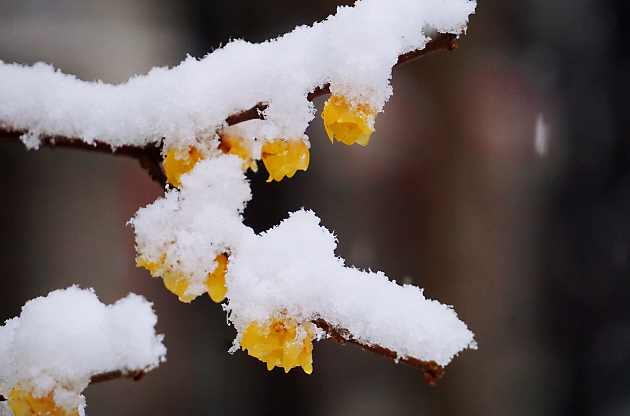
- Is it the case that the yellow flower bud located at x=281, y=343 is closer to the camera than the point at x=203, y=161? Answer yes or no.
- yes
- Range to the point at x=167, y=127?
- 17.3 cm
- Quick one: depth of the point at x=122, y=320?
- 15.5 cm
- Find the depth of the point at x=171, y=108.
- 17.4 cm
